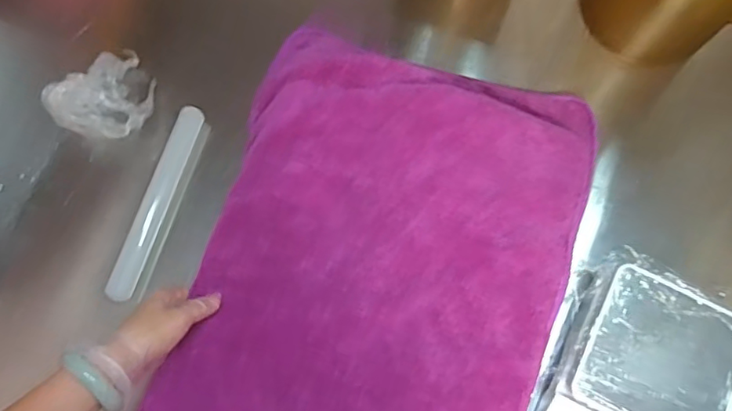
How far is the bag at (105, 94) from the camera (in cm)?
61.5
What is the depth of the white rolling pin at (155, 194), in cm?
60.1
